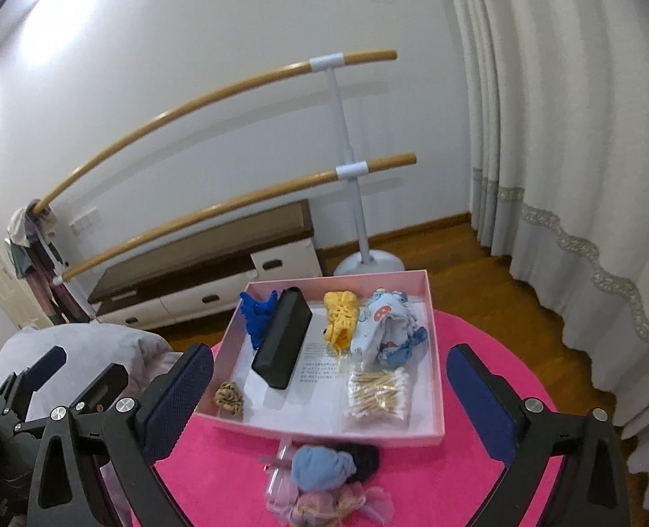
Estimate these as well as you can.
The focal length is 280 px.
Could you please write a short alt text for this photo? Robot grippers face a shallow box of hair accessories and small items on a bright pink round surface.
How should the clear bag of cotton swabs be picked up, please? Gently, pinching the loose plastic.
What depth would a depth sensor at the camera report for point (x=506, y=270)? 4.4 ft.
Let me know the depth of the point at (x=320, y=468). 0.7 ft.
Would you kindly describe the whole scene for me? A shallow pink box holding scrunchies, a black case and a clear bag of cotton swabs sits on a bright pink round surface, with more hair accessories in front of it. Black gripper fingers with dark blue pads reach in from both sides. Behind are a two-bar wooden rail with clothes hanging at one end, a low bench with drawers, a wooden floor and a pale curtain.
